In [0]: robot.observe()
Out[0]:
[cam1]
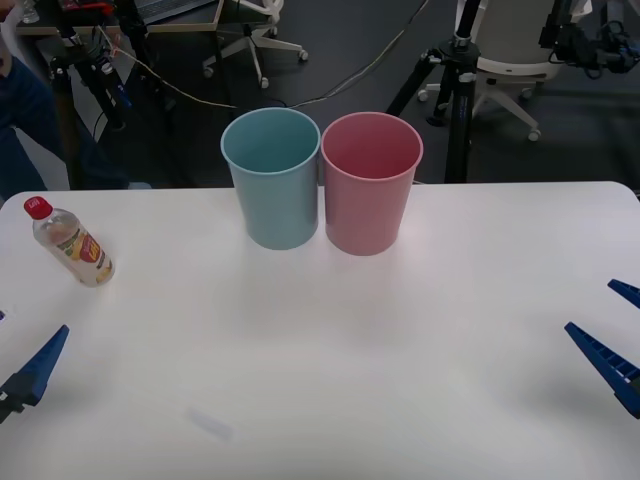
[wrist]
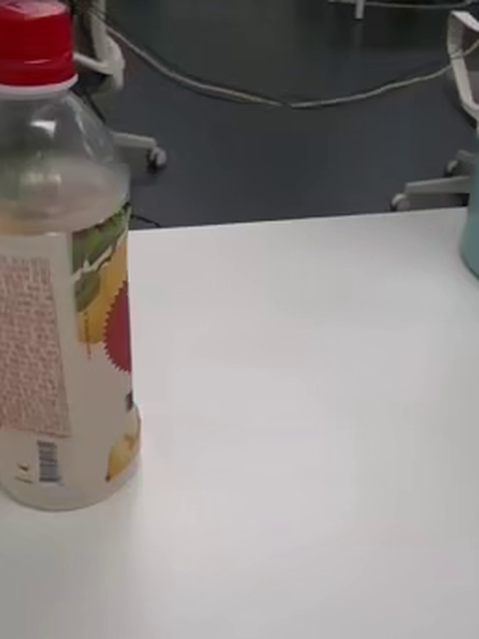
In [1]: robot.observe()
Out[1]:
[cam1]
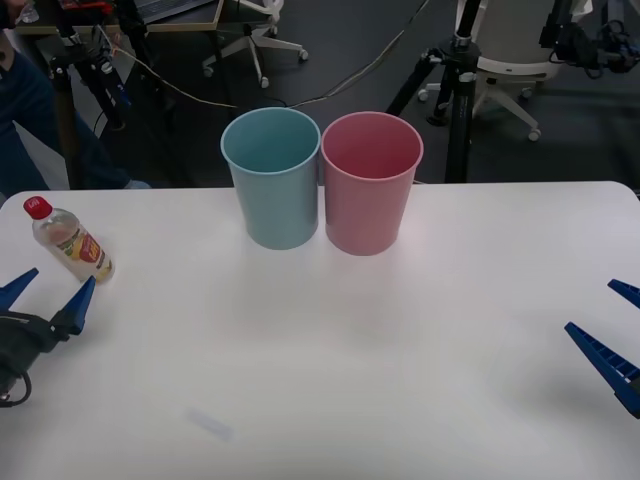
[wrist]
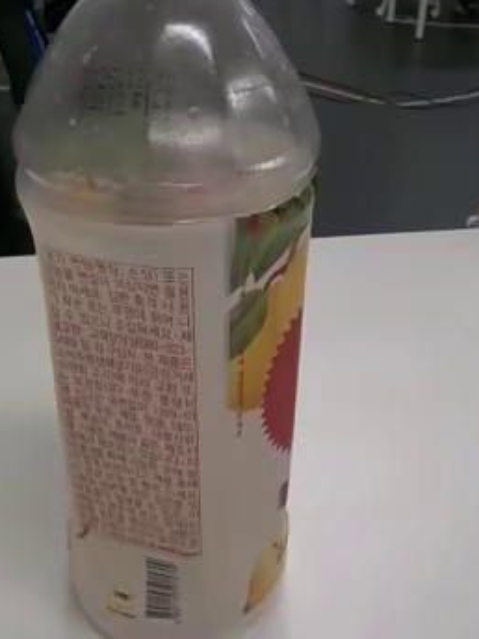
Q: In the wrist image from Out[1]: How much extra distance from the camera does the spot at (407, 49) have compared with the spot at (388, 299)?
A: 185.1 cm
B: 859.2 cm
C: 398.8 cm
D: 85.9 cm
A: C: 398.8 cm
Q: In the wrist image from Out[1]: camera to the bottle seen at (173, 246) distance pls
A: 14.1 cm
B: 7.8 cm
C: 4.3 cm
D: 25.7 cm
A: A: 14.1 cm
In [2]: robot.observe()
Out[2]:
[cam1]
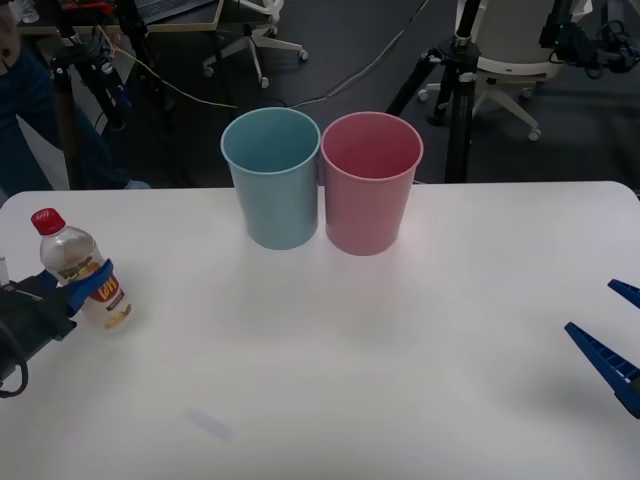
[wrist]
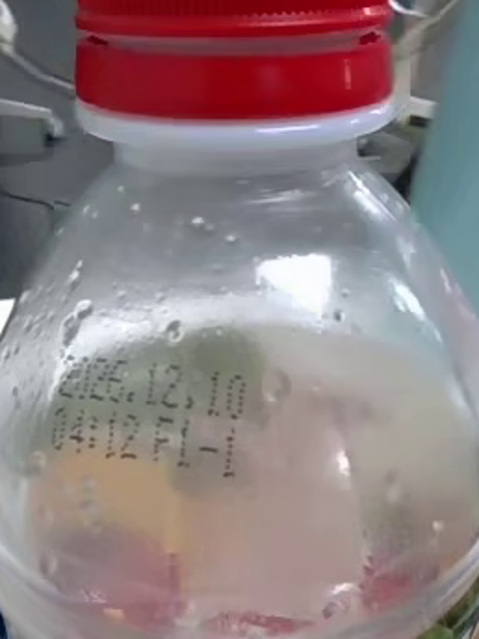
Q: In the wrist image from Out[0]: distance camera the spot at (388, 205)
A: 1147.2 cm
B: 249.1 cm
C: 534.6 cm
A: B: 249.1 cm
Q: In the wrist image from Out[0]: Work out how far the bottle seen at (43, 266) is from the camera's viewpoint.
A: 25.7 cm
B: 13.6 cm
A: A: 25.7 cm
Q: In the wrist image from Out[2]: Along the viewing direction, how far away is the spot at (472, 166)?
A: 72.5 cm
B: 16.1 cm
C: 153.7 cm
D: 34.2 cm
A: D: 34.2 cm
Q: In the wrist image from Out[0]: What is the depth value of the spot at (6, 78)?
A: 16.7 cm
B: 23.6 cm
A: B: 23.6 cm
